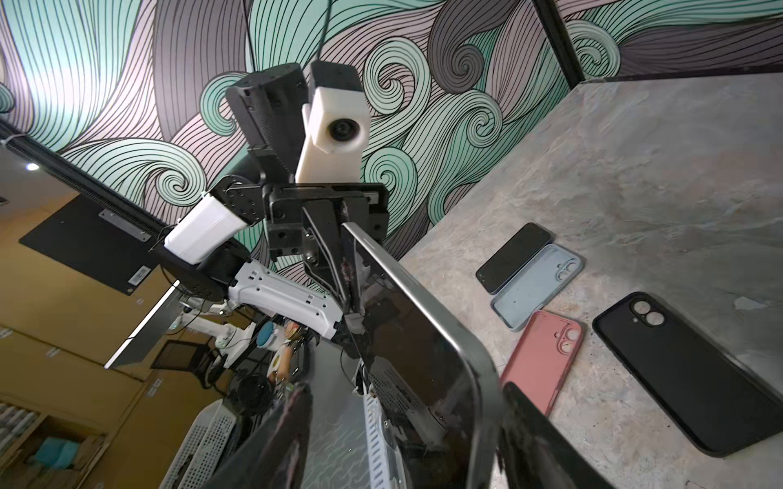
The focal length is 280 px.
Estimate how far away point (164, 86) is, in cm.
58.1
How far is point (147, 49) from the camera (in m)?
0.55
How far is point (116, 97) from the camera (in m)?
0.57
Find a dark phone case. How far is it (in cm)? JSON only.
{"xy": [727, 413], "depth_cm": 24.7}
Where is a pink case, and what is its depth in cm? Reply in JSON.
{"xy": [542, 357], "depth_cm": 38.4}
